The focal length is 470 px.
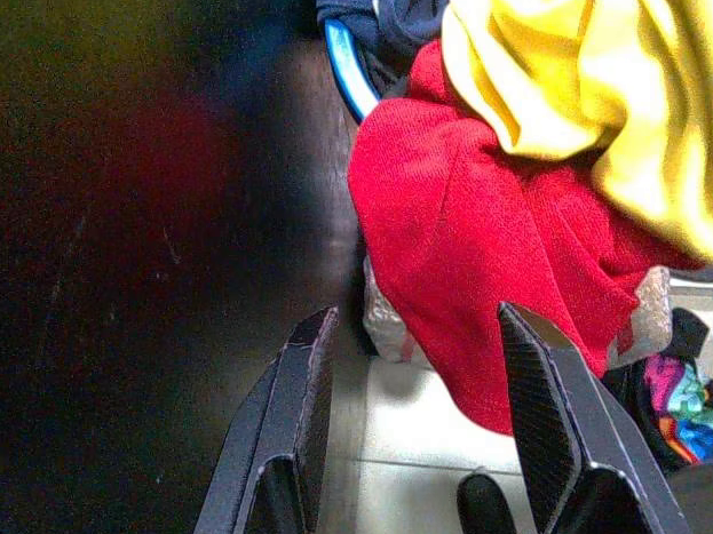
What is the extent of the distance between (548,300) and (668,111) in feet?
0.23

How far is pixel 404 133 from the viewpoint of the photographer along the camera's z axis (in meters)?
0.20

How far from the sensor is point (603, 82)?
0.15 m

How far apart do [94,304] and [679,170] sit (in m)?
0.17

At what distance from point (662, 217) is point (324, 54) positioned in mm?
224

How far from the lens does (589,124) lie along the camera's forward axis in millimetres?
162

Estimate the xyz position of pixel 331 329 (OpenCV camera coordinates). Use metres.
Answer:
(-0.006, 0.014, 0.103)

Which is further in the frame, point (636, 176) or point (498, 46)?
point (498, 46)

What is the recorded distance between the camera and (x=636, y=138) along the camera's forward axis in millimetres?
148

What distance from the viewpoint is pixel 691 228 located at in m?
0.14

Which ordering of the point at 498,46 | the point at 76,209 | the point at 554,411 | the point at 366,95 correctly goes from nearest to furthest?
the point at 554,411, the point at 76,209, the point at 498,46, the point at 366,95

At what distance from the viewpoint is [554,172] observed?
175mm

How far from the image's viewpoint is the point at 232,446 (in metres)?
0.07

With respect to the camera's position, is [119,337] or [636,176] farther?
[636,176]

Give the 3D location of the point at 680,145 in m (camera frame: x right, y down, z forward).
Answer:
(0.098, -0.037, 0.139)

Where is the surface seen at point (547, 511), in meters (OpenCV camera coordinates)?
(0.032, 0.041, 0.077)

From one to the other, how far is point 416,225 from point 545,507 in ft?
0.43

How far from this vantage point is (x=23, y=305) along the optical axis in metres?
0.09

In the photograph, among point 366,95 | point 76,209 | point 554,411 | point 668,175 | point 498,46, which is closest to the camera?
point 554,411

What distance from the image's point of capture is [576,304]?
17.7cm

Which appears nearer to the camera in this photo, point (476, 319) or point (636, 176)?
point (636, 176)

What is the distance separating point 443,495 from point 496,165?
23.07 inches
